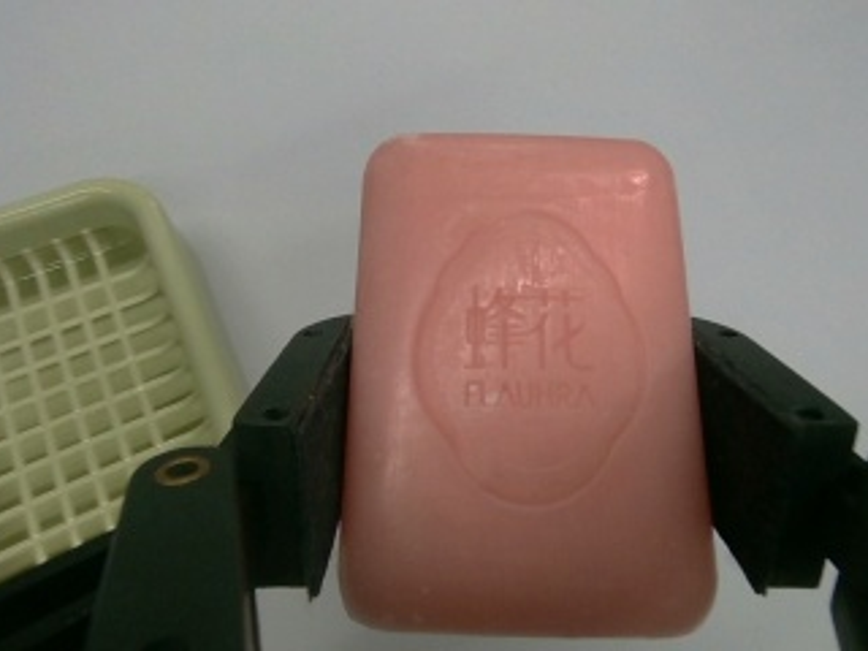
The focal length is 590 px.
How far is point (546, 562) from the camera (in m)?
0.076
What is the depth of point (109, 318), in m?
0.178
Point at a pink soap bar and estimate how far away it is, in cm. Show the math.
Position in the image: (527, 505)
Endpoints: (350, 380), (695, 390)
Span in the image = √((695 - 350)² + (390 - 380)²) = 345 px
Physical span ≈ 5.0 cm
Depth = focal length × physical span / span in the image = 590 × 5.0 / 345 = 8.6 cm
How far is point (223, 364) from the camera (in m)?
0.161
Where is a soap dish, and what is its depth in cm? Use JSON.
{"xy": [55, 372], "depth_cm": 17.0}
